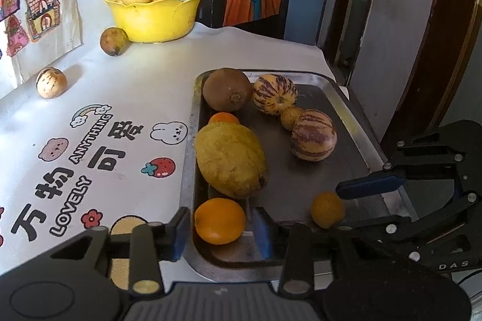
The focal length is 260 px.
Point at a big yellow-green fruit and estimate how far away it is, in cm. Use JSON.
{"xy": [231, 159], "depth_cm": 18.1}
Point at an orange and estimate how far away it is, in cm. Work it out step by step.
Pixel: (219, 220)
Endpoints: (219, 197), (219, 244)
Span in pixels = 244 - 197 = 47 px
Real span ≈ 3.1 cm
Distance from the camera = focal length × real span / span in pixels = 260 × 3.1 / 47 = 17.1 cm
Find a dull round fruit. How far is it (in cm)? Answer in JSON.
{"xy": [227, 89], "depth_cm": 27.5}
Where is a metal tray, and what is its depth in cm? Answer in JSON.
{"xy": [296, 180], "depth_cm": 22.5}
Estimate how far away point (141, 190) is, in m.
0.208
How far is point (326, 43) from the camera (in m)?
2.177
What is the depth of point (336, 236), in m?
0.090
